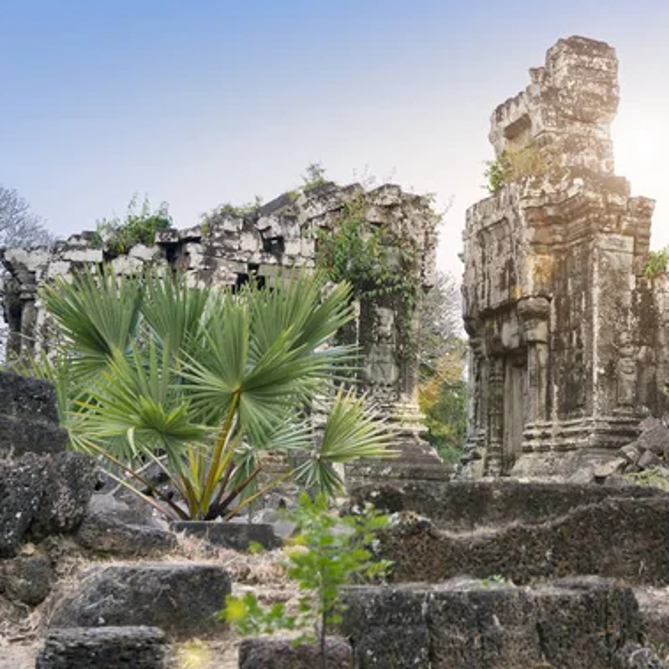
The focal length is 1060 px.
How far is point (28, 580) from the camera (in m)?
5.340
